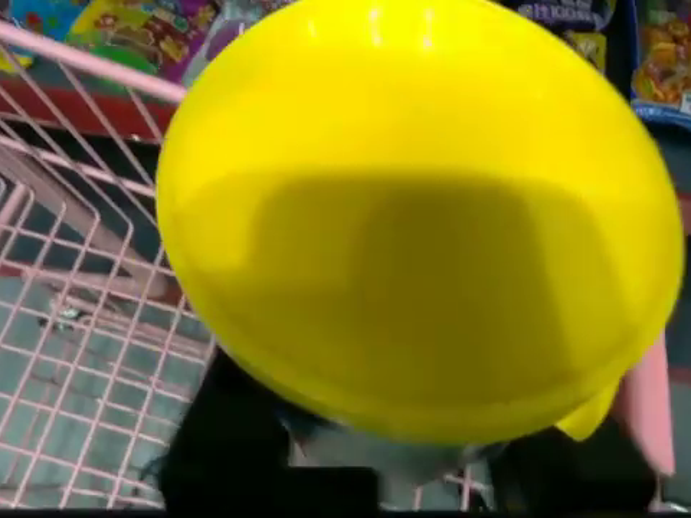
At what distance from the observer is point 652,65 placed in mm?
450

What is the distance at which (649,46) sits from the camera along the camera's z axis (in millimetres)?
459

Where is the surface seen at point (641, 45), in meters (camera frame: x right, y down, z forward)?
(0.292, -0.211, 0.458)

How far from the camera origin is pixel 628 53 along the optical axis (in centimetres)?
46.5

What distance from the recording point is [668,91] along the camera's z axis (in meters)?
0.439

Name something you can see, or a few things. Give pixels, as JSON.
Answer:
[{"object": "round yellow lid", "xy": [418, 216]}]

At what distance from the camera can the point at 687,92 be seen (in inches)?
17.34

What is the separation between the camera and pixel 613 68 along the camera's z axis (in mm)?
461

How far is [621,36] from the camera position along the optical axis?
47.7 cm

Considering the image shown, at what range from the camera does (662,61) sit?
0.454 metres
